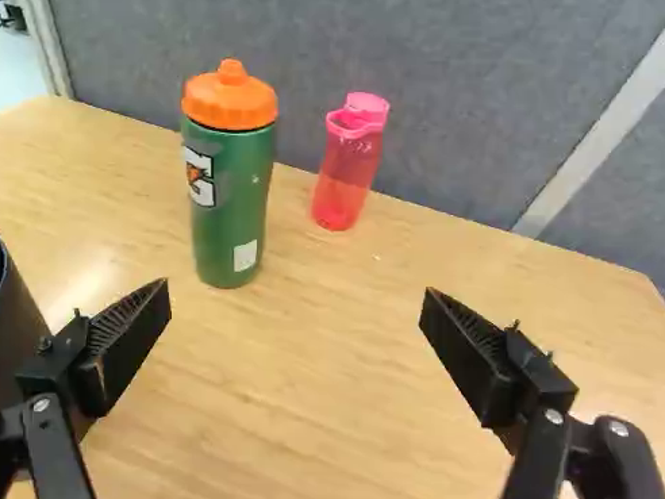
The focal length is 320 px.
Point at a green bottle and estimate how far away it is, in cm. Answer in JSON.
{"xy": [231, 185], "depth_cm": 25.9}
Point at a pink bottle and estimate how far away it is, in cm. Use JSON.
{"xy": [349, 164], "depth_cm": 37.0}
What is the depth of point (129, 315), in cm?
14.2
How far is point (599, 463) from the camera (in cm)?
9.3
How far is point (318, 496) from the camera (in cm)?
23.3
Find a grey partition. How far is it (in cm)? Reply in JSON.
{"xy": [310, 3], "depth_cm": 42.0}
